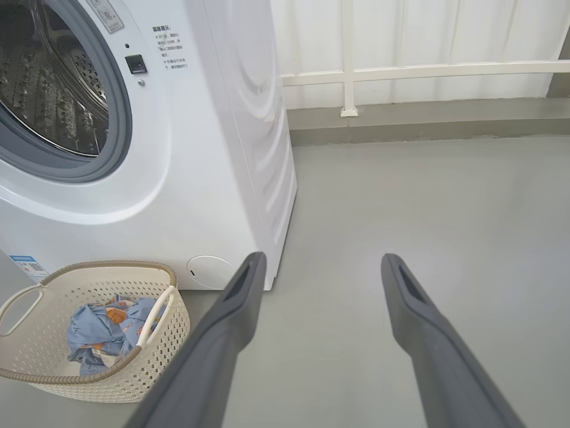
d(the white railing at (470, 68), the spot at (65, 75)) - 119 cm.
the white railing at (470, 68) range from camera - 99 cm.
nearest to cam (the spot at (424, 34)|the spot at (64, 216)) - The spot at (64, 216).
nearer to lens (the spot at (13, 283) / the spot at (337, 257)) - The spot at (337, 257).
